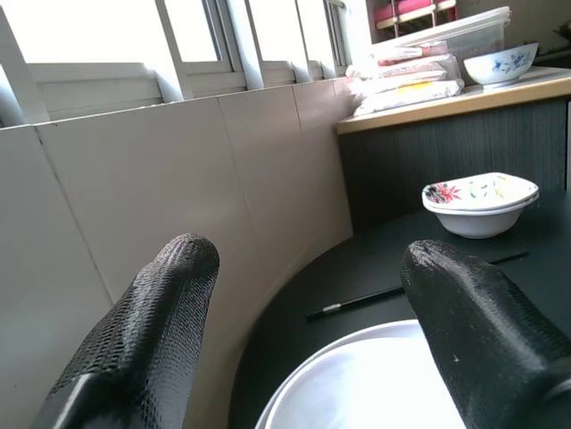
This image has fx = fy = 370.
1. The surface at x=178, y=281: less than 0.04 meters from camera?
No.
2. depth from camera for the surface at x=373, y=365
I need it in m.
I'd say 0.251 meters.
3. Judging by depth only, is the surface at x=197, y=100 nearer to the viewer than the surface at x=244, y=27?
Yes.
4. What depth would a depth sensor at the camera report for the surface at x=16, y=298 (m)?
About 0.214 meters.
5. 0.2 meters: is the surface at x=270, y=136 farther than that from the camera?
Yes.
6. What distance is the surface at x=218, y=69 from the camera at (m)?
Its depth is about 0.557 meters.
